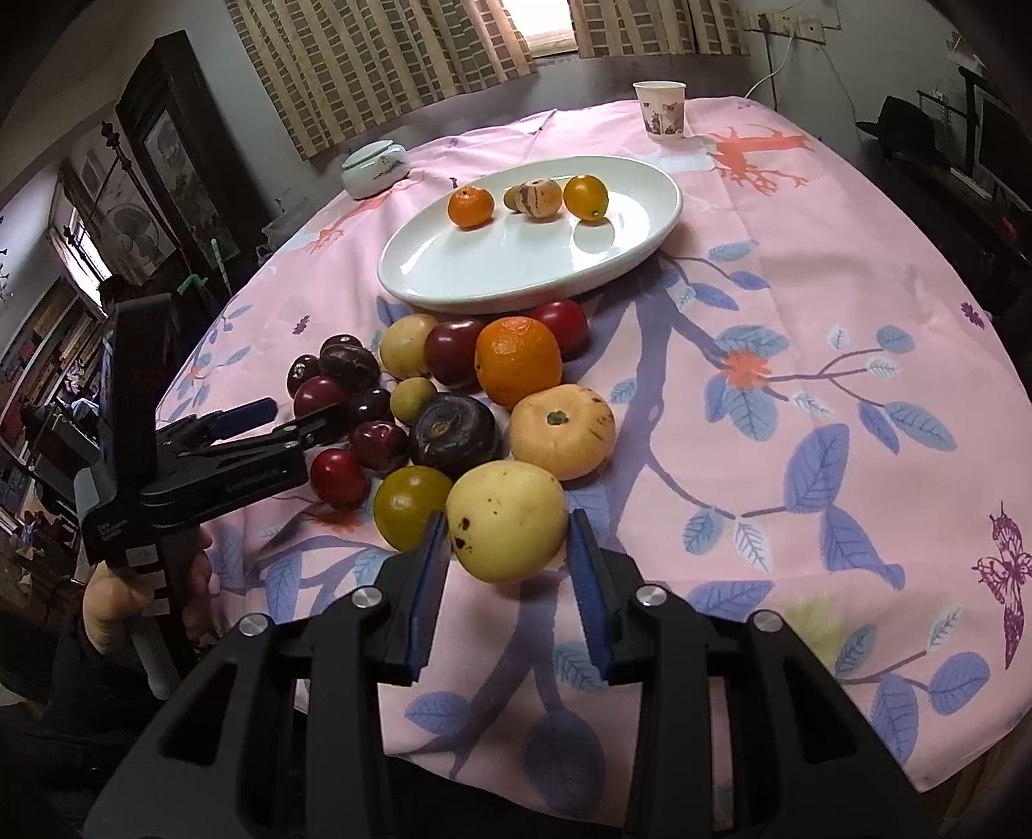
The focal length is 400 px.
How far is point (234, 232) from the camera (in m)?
1.300
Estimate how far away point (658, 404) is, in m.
0.182
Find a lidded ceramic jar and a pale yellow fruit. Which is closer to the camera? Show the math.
Lidded ceramic jar: at (375, 168), depth ≈ 57.6 cm
Pale yellow fruit: at (507, 520), depth ≈ 10.4 cm
Depths: 10.4 < 57.6
Closer to the camera: pale yellow fruit
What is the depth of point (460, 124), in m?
1.040
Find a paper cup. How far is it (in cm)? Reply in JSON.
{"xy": [660, 110], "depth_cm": 36.9}
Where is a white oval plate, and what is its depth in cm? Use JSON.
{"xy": [504, 272], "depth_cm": 28.5}
